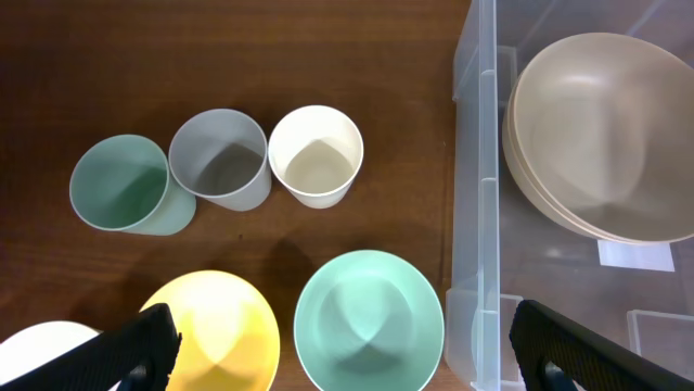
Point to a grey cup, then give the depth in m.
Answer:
[222, 158], 0.345 m

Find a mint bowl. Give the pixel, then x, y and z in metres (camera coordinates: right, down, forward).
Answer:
[369, 319], at (0.019, 0.114, 0.325)

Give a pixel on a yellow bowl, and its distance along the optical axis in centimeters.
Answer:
[211, 332], 31.7 centimeters

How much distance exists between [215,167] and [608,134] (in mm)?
395

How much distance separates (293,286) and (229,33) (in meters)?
0.30

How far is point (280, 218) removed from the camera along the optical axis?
0.35 metres

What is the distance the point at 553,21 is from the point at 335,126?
0.25 metres

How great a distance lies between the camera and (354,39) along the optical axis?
41.8 cm

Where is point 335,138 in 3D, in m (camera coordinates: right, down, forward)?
(-0.012, -0.054, 0.332)

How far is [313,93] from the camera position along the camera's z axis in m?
0.40

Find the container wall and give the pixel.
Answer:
(476, 196)

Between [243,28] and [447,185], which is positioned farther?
[243,28]

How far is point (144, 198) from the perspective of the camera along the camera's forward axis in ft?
1.10

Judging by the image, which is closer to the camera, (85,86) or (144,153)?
(144,153)

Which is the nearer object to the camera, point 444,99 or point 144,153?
point 144,153

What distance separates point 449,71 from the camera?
408 millimetres

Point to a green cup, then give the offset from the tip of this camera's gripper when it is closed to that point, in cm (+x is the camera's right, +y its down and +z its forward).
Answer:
(119, 186), offset (-20.5, -4.3, 21.9)

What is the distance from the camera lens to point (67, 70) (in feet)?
1.30

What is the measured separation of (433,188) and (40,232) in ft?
1.29

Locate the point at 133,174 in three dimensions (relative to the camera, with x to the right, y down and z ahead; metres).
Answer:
(-0.197, -0.020, 0.322)

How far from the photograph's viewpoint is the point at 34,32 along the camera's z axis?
0.41 meters

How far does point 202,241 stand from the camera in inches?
13.48

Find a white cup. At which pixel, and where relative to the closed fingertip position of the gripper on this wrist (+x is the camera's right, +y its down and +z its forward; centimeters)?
[315,155], offset (-3.3, -7.5, 26.2)
